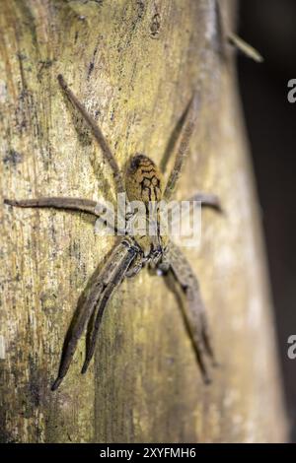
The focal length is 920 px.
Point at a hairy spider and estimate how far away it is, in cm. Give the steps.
Pixel: (134, 246)
Edge pixels: (84, 370), (193, 96)
Size in the image = sqrt((193 - 84)^2 + (370 - 96)^2) = 295 px
True size: about 7.5 cm
Distance = focal length * true size / size in the image = 920 * 7.5 / 295 = 23.4 cm
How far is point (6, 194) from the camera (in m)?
0.214
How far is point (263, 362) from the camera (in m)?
0.305
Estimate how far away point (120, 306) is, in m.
0.237
